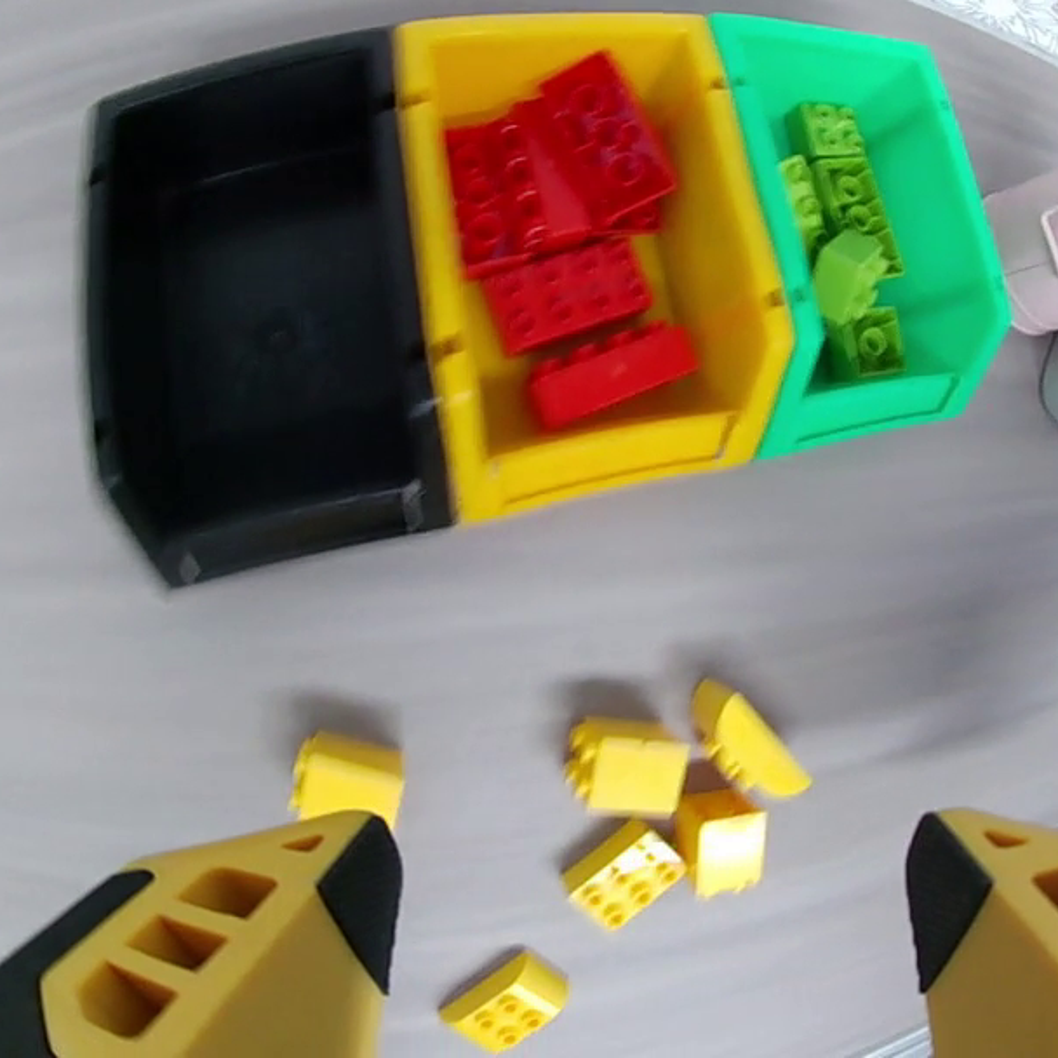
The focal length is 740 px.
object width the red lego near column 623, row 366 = 1.0 inches
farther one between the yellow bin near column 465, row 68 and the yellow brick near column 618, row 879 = The yellow brick
